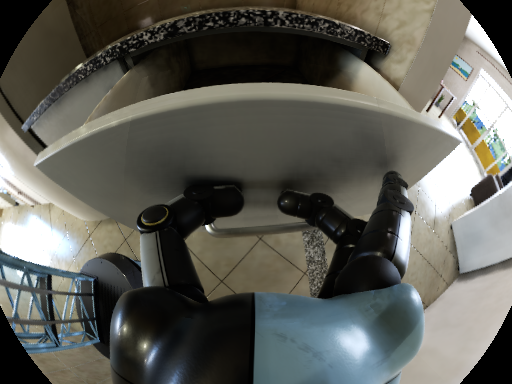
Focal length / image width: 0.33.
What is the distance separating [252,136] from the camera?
94mm

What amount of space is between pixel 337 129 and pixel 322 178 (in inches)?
2.43

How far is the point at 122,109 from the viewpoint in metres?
0.071

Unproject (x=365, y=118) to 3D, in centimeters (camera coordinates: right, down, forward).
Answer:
(6.7, -4.5, 8.1)

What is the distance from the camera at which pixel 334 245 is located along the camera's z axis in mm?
857

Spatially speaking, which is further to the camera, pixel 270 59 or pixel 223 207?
pixel 270 59

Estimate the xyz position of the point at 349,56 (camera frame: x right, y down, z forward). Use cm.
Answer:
(20.1, -29.2, 24.0)

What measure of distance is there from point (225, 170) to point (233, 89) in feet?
0.204

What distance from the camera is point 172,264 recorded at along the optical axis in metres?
0.067

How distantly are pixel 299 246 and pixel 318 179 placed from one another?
31.26 inches

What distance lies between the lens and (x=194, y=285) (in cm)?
6.5

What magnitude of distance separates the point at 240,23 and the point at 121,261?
0.901 m

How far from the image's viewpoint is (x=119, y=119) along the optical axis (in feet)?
0.219

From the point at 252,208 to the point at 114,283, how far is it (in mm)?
750

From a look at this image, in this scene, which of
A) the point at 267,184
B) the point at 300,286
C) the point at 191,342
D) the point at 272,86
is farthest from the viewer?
the point at 300,286

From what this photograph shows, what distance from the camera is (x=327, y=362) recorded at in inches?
0.60

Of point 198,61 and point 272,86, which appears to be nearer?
point 272,86

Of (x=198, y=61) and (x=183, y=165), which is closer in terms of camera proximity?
(x=183, y=165)

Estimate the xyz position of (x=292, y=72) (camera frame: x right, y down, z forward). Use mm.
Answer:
(138, -453, 518)

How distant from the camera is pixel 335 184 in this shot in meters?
0.159

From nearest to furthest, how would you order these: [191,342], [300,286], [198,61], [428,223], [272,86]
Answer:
[191,342]
[272,86]
[198,61]
[300,286]
[428,223]

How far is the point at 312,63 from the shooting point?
1.360 ft

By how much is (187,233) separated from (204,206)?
0.024 m
